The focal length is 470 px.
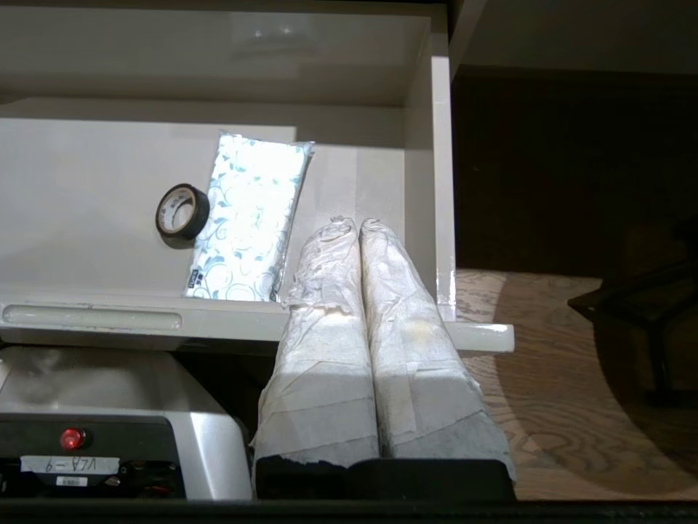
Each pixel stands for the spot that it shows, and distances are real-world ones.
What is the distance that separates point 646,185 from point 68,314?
107.4 centimetres

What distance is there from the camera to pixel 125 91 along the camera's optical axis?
21.53 inches

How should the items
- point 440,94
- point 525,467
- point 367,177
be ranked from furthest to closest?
point 525,467 → point 367,177 → point 440,94

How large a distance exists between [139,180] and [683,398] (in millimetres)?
905

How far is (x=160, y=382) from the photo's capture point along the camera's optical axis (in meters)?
0.610

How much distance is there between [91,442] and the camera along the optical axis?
0.590 meters

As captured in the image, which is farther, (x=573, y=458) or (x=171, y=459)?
(x=573, y=458)

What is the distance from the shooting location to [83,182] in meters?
0.530

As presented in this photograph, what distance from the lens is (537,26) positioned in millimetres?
485

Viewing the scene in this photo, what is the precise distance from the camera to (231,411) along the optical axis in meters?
0.636

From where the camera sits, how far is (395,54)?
48.0 centimetres

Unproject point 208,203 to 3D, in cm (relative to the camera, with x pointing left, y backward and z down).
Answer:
(15.6, -51.2, -6.5)

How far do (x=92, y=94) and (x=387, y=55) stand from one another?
357 mm

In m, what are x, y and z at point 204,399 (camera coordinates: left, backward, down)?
(0.192, -0.613, 0.184)

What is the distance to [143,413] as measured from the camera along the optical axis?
0.600m

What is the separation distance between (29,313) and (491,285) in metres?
0.793

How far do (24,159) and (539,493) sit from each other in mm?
955

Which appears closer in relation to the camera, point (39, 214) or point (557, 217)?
point (39, 214)

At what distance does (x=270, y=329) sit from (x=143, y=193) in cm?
31.5

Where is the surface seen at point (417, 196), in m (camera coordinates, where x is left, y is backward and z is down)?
(-0.067, -0.466, -0.064)

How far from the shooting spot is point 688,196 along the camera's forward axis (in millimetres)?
998

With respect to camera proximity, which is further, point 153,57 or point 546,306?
point 546,306

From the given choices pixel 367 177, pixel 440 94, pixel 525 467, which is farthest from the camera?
pixel 525 467
